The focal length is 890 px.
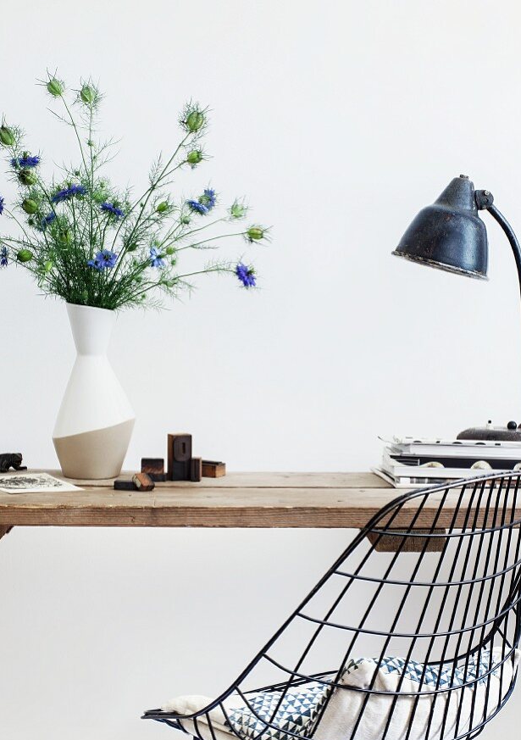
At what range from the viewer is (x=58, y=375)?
2041mm

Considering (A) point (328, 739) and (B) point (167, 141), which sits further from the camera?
(B) point (167, 141)

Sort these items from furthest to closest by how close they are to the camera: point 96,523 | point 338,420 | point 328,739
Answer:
point 338,420
point 96,523
point 328,739

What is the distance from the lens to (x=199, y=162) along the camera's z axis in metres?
1.93

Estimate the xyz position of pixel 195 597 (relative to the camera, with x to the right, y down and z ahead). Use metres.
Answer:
(-0.15, 0.52, 2.02)

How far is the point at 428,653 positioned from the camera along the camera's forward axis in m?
1.14

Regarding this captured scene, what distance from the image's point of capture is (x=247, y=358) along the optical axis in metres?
2.07

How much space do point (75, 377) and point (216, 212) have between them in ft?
1.75

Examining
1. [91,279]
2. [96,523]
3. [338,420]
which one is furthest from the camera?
[338,420]

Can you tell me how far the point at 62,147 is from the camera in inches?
80.3

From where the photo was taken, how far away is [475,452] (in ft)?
5.71

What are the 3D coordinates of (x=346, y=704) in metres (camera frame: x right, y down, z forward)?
(0.12, 0.45, 1.18)

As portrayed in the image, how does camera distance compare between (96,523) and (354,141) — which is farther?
(354,141)

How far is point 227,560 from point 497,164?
3.67ft

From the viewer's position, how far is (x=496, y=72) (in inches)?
83.0

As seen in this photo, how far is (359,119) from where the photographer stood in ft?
6.84

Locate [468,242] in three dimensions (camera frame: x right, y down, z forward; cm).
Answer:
(41, -25, 176)

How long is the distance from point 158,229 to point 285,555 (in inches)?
30.9

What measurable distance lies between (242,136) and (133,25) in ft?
1.15

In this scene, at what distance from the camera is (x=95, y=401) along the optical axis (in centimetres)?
175

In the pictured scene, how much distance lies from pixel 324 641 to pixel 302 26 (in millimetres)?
1407

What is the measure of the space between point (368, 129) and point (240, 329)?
55 centimetres

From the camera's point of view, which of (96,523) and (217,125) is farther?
(217,125)
